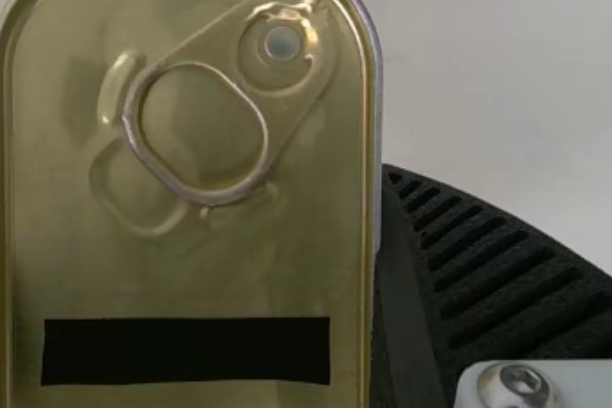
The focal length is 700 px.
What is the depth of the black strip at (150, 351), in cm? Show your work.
Real span ≈ 3.9 cm
Opposite edges: (45, 351), (329, 351)
Span in pixels = 329 - 45 = 284 px
Depth = focal length · real span / span in pixels = 700 · 3.9 / 284 = 9.6 cm
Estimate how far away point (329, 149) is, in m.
0.096
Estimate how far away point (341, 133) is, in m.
0.096
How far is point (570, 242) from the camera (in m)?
0.213
